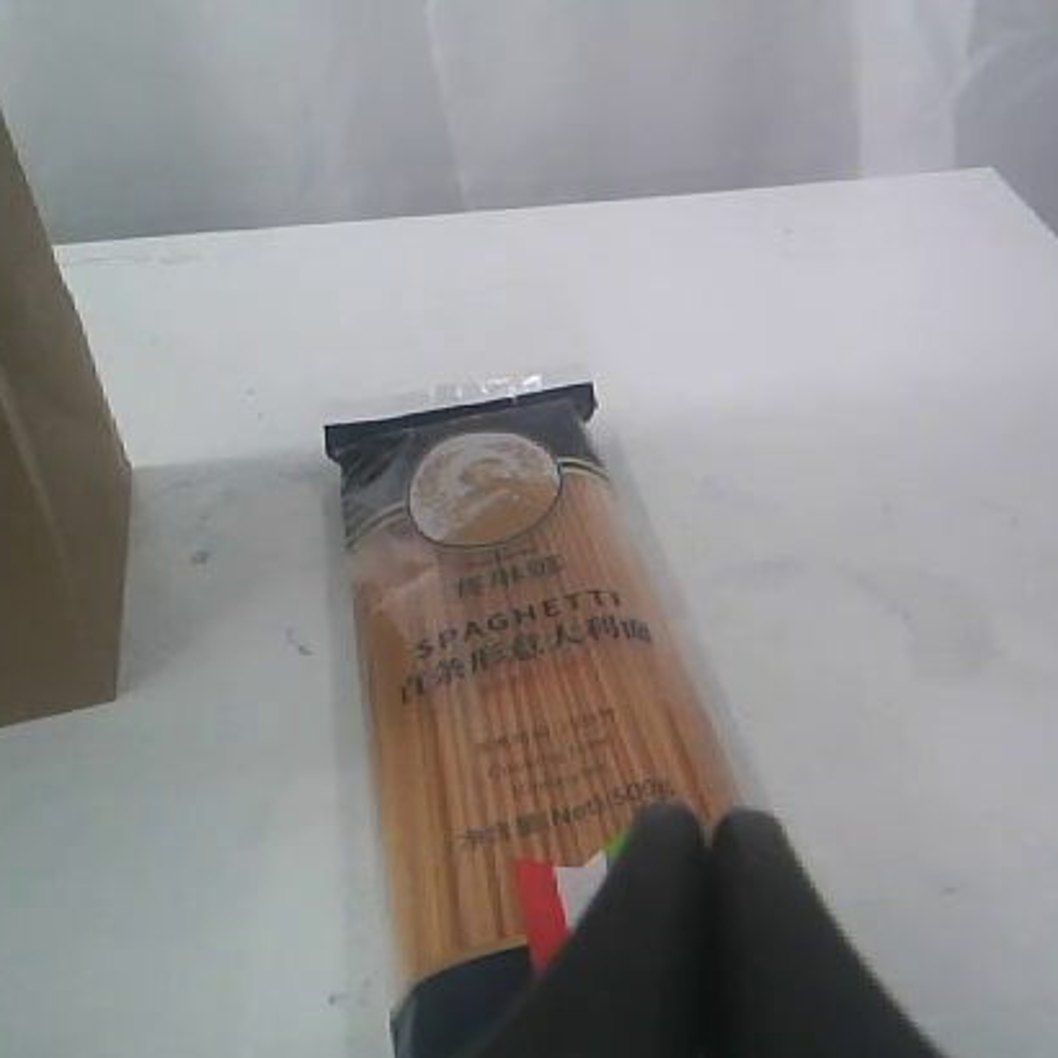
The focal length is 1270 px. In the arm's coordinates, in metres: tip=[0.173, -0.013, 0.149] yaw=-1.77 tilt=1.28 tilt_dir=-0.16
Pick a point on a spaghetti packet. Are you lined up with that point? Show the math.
Spaghetti packet: at (519, 700)
Going straight down, the gripper lands: below the image
Gap right in the image ≈ -0.061 m
Gap up in the image ≈ 0.168 m
Image right, in the arm's axes = (cos(yaw), sin(yaw)) = (cos(-1.77), sin(-1.77)) = (-0.198, -0.980)
Image up, in the arm's axes = (-sin(yaw), cos(yaw)) = (0.980, -0.198)
Move = gap right * image right + gap up * image up = -0.061 * (-0.198, -0.980) + 0.168 * (0.980, -0.198) = (0.177, 0.027) m
Target = tip + move = (0.173, -0.013) + (0.177, 0.027) = (0.350, 0.014) m
Length of the move = sqrt(0.177^2 + 0.027^2) = 0.179 m
Lined up (within 0.02 m)? 0.179 >= 0.02, so no
